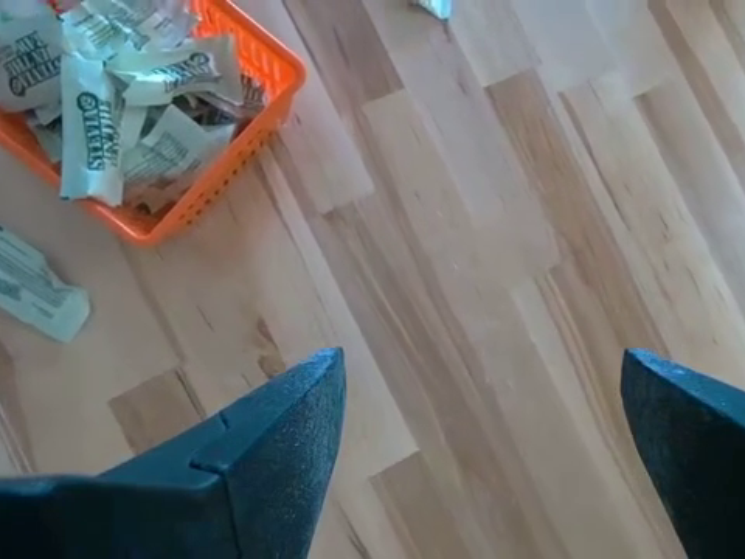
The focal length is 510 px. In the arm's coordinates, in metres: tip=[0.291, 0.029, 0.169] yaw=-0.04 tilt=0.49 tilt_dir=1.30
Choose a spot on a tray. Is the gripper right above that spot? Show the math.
Tray: pixel (211, 168)
Where the gripper would land: (423, 352)
Offset right in the image ≈ -0.106 m
Offset up in the image ≈ 0.088 m
Image right, in the arm's axes = (cos(yaw), sin(yaw)) = (cos(-0.04), sin(-0.04)) = (0.999, -0.040)
Image up, in the arm's axes = (-sin(yaw), cos(yaw)) = (0.040, 0.999)
Move = offset right * image right + offset up * image up = -0.106 * (0.999, -0.040) + 0.088 * (0.040, 0.999) = (-0.102, 0.092) m
Goal = tip + move = (0.291, 0.029) + (-0.102, 0.092) = (0.189, 0.121) m
Distance to move = sqrt((-0.102)^2 + 0.092^2) = 0.137 m
Lined up (within 0.02 m)? 0.137 >= 0.02, so no
